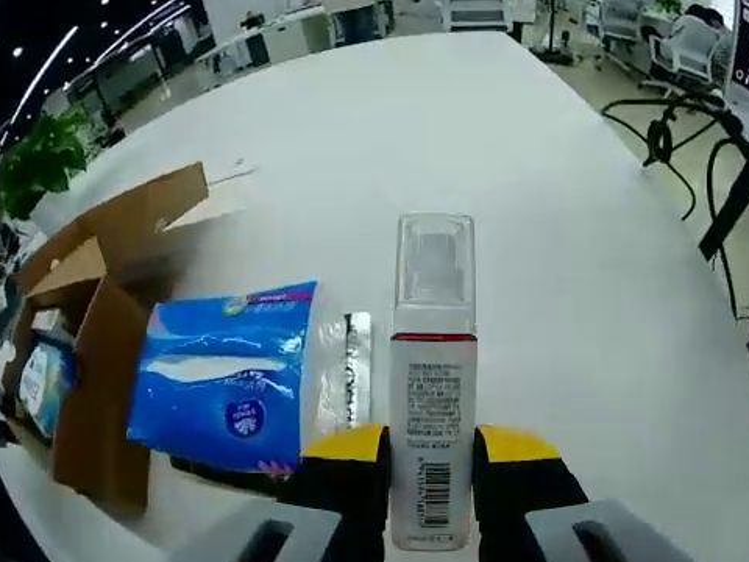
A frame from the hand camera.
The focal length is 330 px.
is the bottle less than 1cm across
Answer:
no
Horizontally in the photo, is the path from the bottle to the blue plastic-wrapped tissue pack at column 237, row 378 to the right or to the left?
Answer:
left
